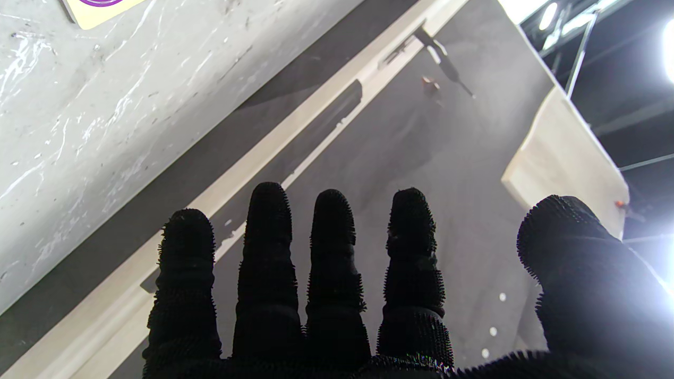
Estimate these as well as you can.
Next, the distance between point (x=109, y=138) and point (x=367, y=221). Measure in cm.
46.8
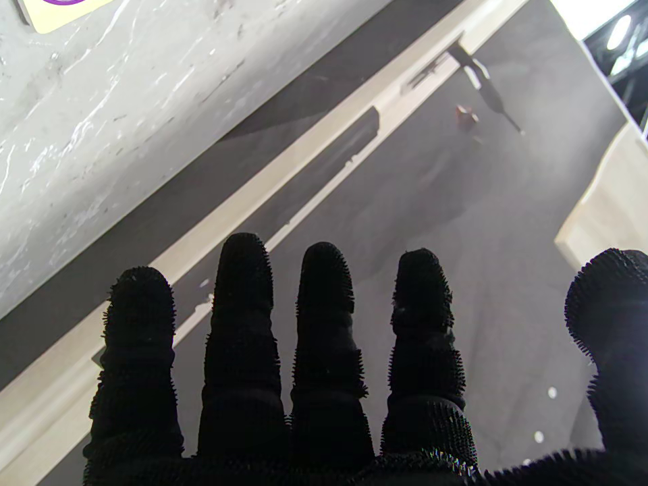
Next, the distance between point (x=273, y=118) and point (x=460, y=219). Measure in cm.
39.9
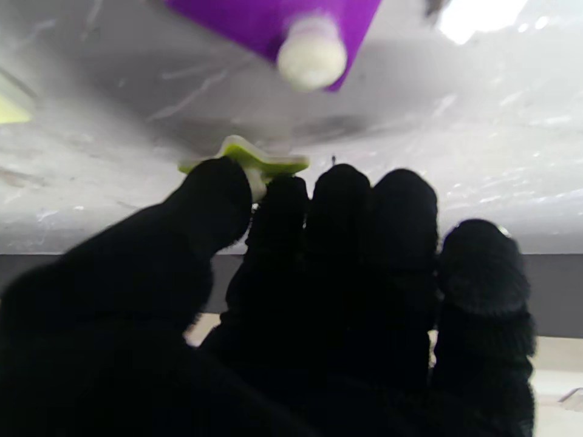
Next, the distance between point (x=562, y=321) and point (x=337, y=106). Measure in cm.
41.2
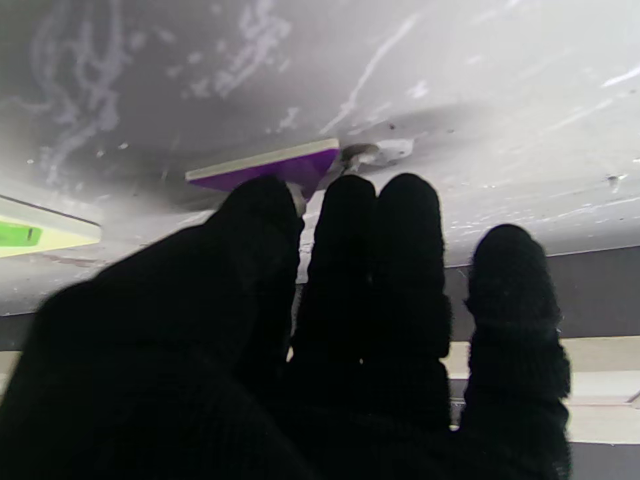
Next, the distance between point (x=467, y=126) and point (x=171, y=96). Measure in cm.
7.3
